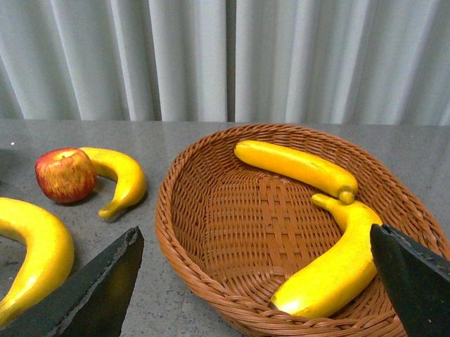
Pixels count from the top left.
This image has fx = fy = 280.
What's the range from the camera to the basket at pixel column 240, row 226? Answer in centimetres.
Estimated at 32.5 centimetres.
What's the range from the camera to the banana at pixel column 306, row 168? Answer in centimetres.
Estimated at 37.3 centimetres.
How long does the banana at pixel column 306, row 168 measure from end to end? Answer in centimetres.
About 17.4 centimetres, I think.
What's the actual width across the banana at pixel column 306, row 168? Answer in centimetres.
It measures about 3.9 centimetres.
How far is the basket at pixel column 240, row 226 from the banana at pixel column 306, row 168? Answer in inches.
Approximately 4.9 inches.
